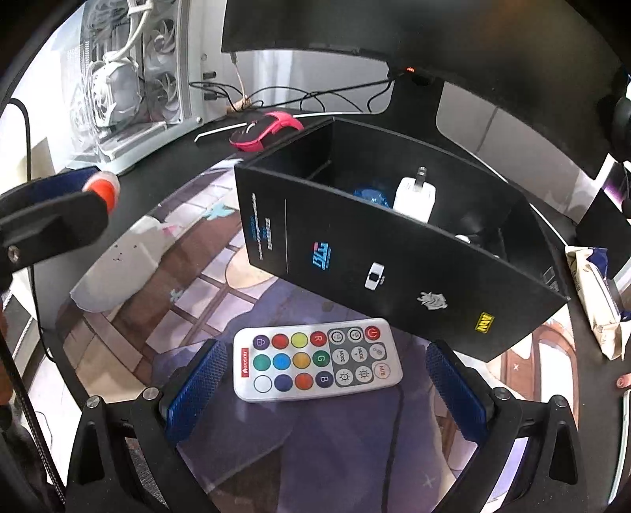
Does the gap between the lens and point (353, 319) exceed 9.8 centimeters? True or false? True
How far does point (358, 424) lie from the point of view of this shot? Approximately 10 centimeters
From the viewpoint of this shot, is point (381, 425) under 4.3 centimeters away? True or false? False
What is the direct line distance between point (294, 191) and point (358, 424)? Approximately 11 centimeters
Tell me the distance from the viewpoint to point (438, 192). Approximately 18 centimeters
